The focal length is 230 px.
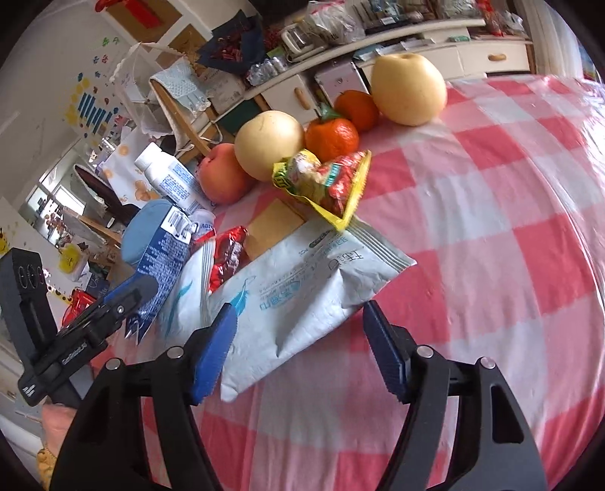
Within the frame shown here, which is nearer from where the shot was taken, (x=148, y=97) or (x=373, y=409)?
(x=373, y=409)

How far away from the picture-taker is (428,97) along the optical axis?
0.15 metres

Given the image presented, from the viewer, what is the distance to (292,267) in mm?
152

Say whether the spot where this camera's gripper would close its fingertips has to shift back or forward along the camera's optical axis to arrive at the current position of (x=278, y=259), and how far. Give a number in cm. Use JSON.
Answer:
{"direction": "forward", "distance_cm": 3.4}

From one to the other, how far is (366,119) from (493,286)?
198mm

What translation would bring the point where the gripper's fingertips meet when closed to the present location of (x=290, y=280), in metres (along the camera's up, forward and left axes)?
(0.015, 0.015, 0.006)

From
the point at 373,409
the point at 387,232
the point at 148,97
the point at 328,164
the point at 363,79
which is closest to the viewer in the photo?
the point at 373,409

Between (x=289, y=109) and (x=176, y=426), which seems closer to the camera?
(x=176, y=426)

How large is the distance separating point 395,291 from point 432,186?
0.277 ft

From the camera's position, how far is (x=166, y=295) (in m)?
0.17

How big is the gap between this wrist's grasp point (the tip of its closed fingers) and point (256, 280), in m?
0.04

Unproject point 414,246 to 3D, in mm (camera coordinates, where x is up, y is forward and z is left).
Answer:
(0, 130, -71)

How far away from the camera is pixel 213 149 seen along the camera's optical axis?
0.26 m

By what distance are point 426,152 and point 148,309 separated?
0.27 metres

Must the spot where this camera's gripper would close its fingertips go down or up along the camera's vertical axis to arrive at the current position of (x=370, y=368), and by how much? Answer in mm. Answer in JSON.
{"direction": "down", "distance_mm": 27}

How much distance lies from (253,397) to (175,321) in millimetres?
75

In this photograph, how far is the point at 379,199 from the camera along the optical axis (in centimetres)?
16.5

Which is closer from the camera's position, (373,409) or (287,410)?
(373,409)

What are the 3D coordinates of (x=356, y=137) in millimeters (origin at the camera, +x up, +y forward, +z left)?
(105, 200, -55)

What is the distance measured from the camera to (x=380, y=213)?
0.16m

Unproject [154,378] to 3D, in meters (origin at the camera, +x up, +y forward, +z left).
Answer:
(-0.042, 0.055, 0.046)

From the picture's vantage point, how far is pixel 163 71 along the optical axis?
81.9 centimetres

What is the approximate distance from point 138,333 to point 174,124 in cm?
125.2

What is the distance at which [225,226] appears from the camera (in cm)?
26.6

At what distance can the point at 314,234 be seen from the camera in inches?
6.40

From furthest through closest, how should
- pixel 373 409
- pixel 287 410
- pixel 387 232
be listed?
pixel 387 232 > pixel 287 410 > pixel 373 409

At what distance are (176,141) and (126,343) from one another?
127.1cm
